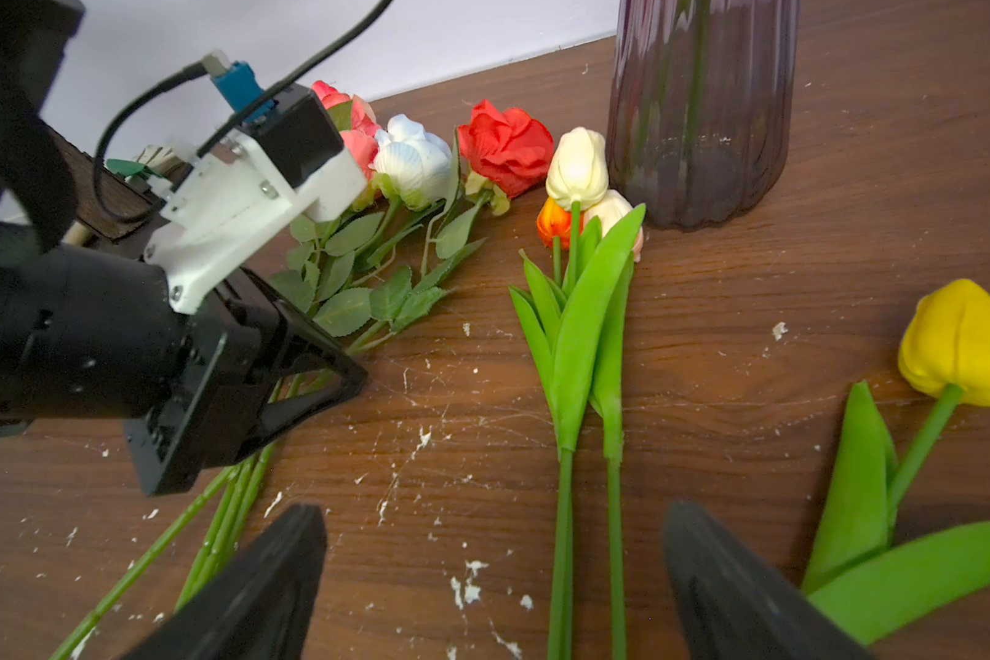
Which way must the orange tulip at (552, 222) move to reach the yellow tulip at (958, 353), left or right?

right

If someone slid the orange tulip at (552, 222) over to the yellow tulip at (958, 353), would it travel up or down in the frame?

down

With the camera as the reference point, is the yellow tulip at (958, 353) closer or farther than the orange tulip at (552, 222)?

closer

